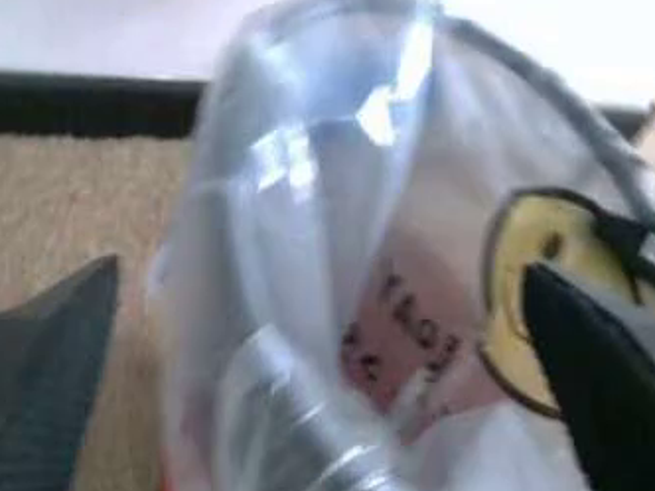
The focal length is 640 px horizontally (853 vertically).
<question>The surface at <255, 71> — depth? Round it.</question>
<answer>0.30 m</answer>
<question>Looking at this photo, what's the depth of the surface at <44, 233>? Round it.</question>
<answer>0.49 m</answer>
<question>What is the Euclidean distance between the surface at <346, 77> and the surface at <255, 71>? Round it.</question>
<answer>0.06 m</answer>
